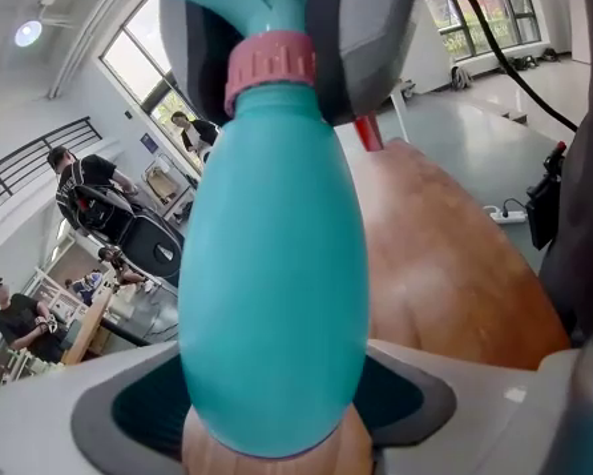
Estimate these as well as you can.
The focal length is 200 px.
pink collar position in the image - x=269, y=61
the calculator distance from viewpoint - No calculator in view
nearer item, pixel x=212, y=355 vs pixel x=158, y=180 - Pixel x=212, y=355
